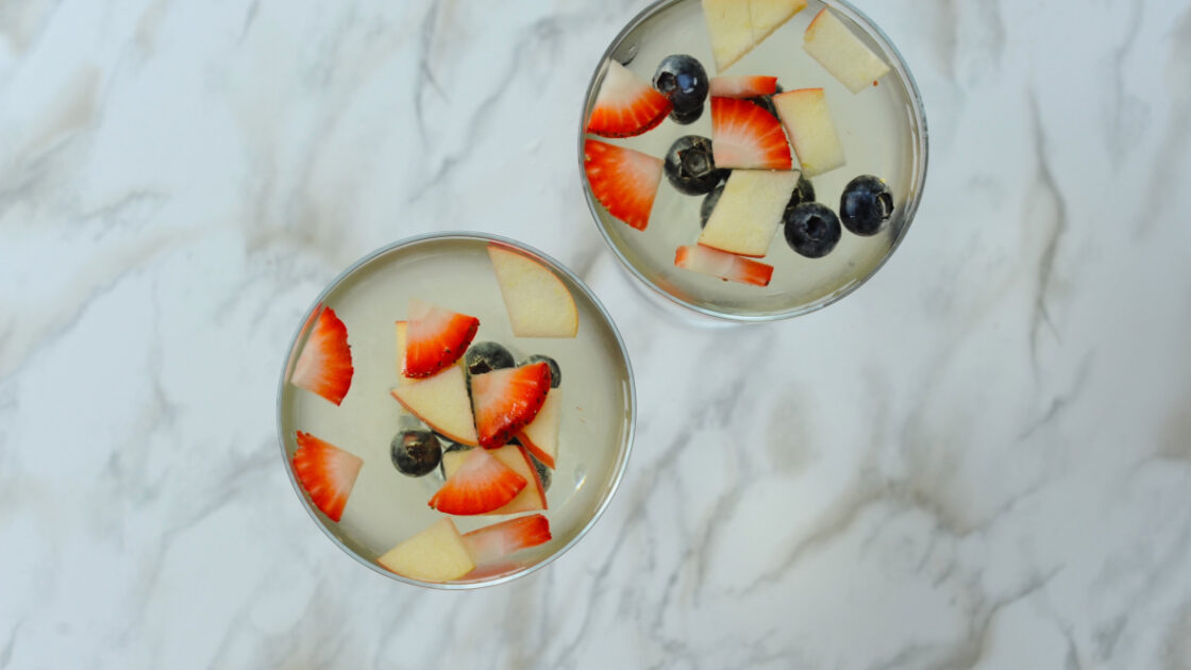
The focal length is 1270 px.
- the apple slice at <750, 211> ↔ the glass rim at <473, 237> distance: 7.4 centimeters
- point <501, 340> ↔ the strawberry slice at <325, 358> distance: 4.7 centimeters
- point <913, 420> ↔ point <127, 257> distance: 24.4 centimeters
